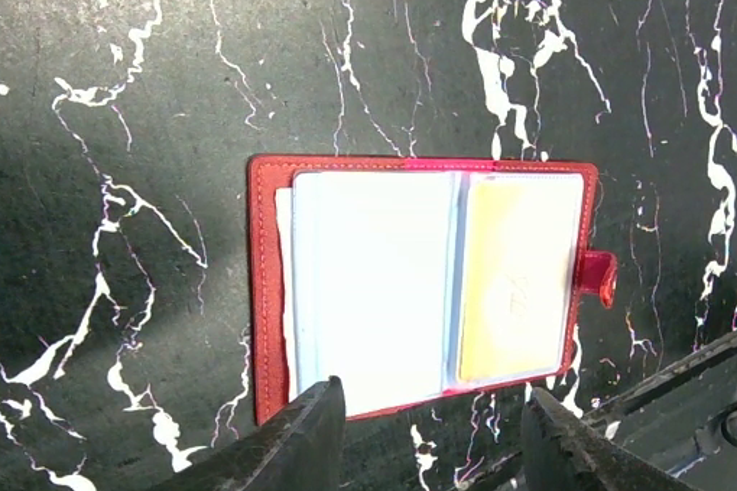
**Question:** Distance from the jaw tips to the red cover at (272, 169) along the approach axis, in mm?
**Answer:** Around 95mm

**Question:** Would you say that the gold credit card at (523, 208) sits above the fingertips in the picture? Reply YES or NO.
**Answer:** YES

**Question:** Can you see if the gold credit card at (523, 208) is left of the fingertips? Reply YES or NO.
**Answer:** NO

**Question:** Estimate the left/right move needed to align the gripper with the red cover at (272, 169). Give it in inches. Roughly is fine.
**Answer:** Left 2in

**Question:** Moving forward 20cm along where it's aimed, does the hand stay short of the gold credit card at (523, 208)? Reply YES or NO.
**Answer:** NO

